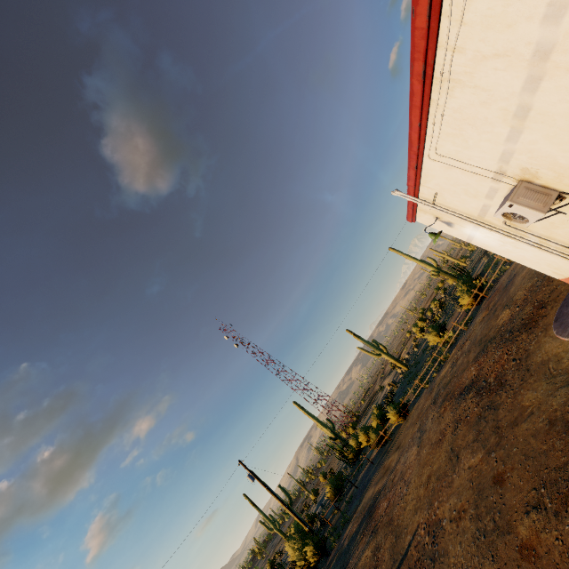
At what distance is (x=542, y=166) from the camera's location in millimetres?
4020

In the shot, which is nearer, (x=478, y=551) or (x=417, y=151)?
(x=417, y=151)

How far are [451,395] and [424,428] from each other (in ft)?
8.16

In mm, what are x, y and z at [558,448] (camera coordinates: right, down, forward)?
(5355, 3203, 5555)

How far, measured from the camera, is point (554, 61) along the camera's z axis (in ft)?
8.71

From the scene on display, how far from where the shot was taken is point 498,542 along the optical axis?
569 centimetres

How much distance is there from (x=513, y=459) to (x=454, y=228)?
19.3ft

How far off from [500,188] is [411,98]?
2514 millimetres

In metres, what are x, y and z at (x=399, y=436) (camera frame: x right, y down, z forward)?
(8.04, 10.65, 19.88)

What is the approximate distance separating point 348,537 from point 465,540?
44.2ft

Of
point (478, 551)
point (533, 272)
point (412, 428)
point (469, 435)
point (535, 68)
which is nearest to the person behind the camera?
point (535, 68)

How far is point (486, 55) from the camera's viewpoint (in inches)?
115

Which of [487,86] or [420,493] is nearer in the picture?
[487,86]

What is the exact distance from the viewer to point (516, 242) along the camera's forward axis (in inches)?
270

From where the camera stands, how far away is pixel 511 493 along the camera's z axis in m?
6.11

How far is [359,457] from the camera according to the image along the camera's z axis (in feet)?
103

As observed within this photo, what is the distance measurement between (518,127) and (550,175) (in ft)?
3.63

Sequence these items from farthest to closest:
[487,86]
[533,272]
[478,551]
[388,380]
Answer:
[388,380], [533,272], [478,551], [487,86]

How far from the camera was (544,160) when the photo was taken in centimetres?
389

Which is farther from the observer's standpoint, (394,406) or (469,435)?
(394,406)

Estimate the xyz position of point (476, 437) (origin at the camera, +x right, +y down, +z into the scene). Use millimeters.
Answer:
(5925, 4721, 8758)

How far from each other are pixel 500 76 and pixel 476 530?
8.71 meters

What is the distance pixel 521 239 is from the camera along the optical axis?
628 centimetres
